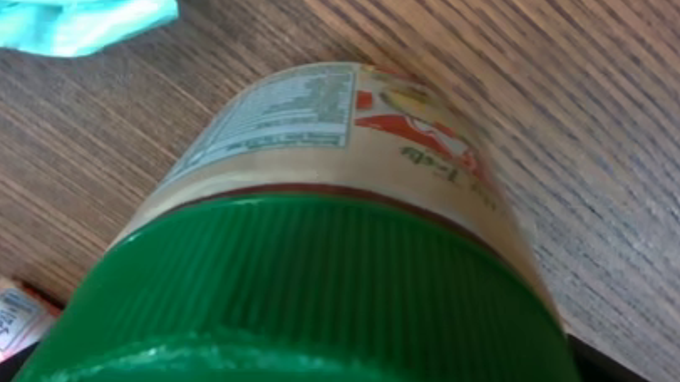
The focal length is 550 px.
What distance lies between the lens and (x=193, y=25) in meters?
0.112

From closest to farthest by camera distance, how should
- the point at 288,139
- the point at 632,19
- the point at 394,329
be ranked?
the point at 394,329
the point at 288,139
the point at 632,19

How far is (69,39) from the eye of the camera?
3.47 inches

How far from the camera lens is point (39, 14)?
87mm

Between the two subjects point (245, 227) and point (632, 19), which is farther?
point (632, 19)

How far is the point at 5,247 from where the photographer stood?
14.1cm

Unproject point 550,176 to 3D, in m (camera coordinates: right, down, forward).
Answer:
(0.047, -0.003, 0.124)

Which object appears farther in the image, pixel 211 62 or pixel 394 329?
pixel 211 62

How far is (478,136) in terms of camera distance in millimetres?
120

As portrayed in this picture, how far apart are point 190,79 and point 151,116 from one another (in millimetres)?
13

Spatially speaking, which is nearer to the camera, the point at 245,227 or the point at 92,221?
the point at 245,227

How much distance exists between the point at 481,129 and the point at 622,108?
0.029m

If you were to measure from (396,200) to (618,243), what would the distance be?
86mm

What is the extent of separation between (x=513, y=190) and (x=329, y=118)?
0.197 feet

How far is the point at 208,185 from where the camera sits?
2.80 inches

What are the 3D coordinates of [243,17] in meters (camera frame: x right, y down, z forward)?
(-0.020, -0.036, 0.111)

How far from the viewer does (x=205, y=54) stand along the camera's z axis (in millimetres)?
115

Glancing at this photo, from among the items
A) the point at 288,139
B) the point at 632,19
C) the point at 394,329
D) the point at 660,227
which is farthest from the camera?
the point at 660,227

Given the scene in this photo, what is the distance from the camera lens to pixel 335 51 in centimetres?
11.3

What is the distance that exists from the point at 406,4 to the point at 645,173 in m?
0.065

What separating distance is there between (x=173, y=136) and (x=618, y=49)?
0.098m

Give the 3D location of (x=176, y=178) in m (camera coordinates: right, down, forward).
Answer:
(-0.024, -0.002, 0.080)

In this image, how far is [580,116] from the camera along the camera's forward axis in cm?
11.8
